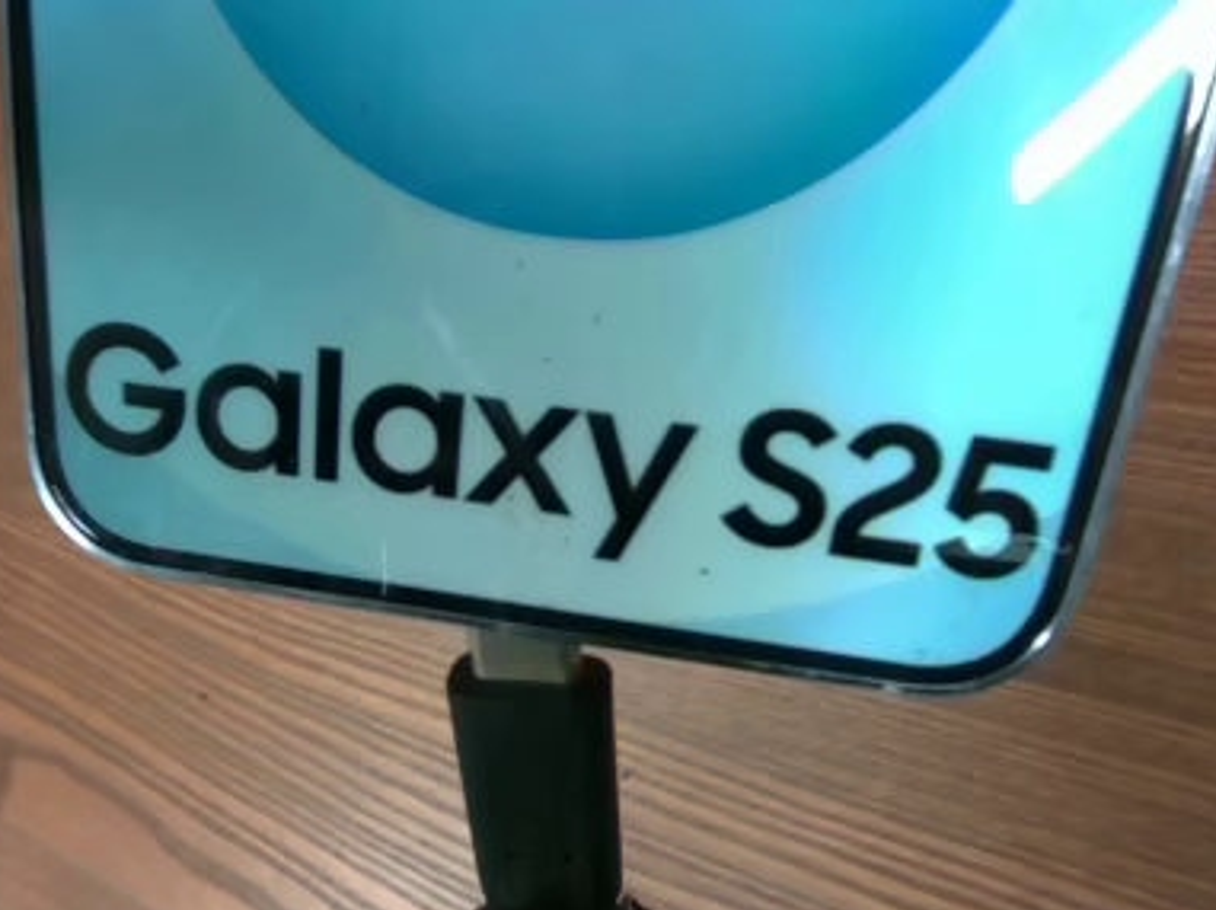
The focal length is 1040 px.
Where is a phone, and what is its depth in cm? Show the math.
Position in the image: (598, 317)
Edges: (27, 344), (1153, 344)
Apparent span = 1153 - 27 = 1126 px
Real span ≈ 6.9 cm
Distance = focal length * real span / apparent span = 1040 * 6.9 / 1126 = 6.4 cm
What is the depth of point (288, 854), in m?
0.407
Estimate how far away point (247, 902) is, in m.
0.420
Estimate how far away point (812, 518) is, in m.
0.063
